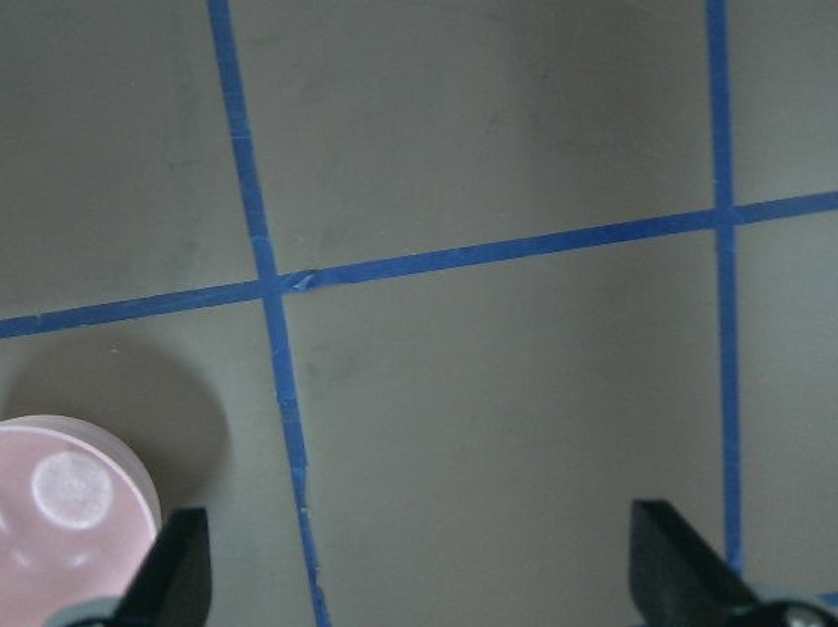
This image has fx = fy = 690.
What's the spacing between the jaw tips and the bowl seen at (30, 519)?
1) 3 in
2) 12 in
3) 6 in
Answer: 2
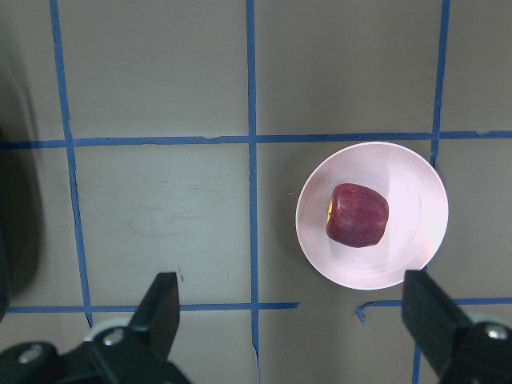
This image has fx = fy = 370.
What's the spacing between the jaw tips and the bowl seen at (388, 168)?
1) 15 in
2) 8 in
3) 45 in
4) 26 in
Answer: 1
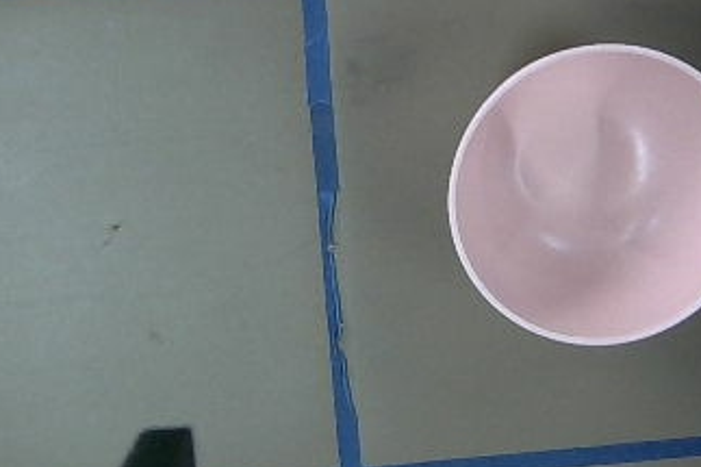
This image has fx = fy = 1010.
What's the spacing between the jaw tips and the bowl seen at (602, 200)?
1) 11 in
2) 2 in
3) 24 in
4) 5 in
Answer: 1
